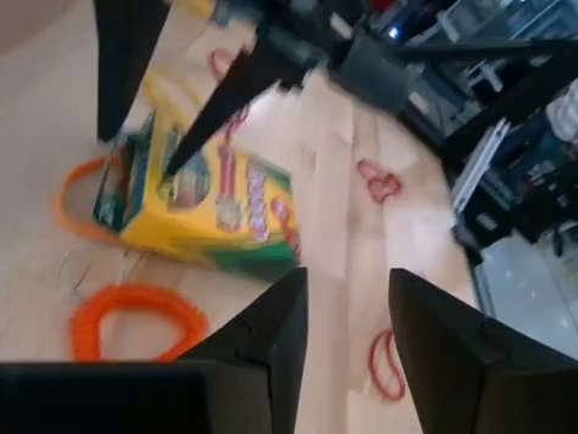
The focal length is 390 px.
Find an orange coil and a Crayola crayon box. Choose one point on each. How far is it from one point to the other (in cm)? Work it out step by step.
Orange coil: pixel (128, 295), depth ≈ 17.4 cm
Crayola crayon box: pixel (213, 218), depth ≈ 19.4 cm
Gap across the image ≈ 4.8 cm
Depth gap = 19.4 - 17.4 = 2.0 cm
Straight-line distance = √(gap across the image² + depth gap²) = √(4.8² + 2.0²) = 5.2 cm
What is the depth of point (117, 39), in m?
0.154
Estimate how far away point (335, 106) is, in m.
0.459
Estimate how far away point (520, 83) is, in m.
0.539
